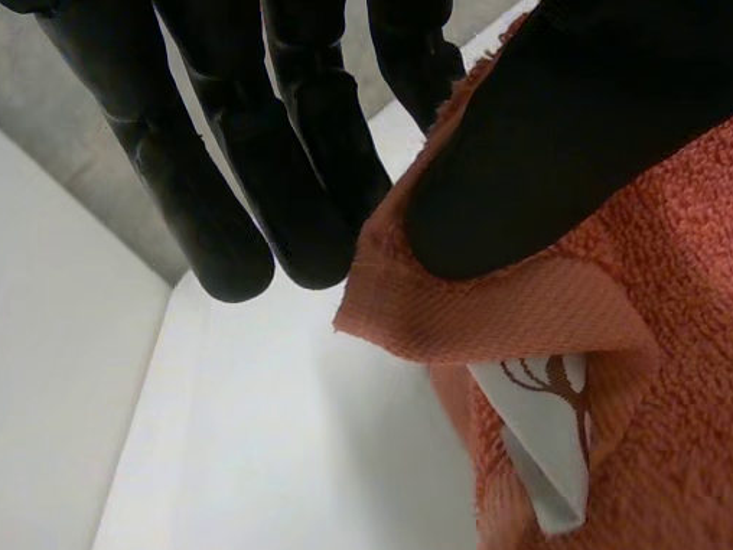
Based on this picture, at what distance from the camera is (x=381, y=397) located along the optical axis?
22.6 cm

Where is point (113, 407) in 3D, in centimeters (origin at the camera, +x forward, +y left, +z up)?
(38.8, 17.3, -9.1)

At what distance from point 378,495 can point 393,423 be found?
0.030 meters

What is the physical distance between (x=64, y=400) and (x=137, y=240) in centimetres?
26.2

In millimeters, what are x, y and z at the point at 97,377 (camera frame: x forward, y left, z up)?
(397, 187, -72)

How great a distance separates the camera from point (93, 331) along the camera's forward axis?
1.411ft

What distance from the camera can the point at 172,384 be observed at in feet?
1.279

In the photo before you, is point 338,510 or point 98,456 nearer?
point 338,510

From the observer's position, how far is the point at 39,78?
51.8 centimetres

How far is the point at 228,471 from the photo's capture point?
261mm

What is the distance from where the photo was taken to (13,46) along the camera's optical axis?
1.657 feet

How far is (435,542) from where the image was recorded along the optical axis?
158 millimetres

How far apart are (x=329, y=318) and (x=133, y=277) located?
0.308 meters

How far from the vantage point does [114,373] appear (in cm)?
41.4

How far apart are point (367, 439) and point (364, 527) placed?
0.037 metres

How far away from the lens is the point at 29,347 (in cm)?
36.2

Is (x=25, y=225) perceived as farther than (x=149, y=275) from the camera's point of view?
No

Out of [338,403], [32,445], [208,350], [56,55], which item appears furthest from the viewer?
[56,55]

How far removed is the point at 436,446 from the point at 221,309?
290 millimetres

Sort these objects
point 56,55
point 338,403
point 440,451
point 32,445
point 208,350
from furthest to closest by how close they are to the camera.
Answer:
point 56,55 → point 208,350 → point 32,445 → point 338,403 → point 440,451

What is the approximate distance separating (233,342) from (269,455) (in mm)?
139

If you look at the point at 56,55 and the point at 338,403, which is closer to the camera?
the point at 338,403

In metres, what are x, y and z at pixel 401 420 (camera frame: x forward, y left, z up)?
(0.207, -0.013, -0.054)
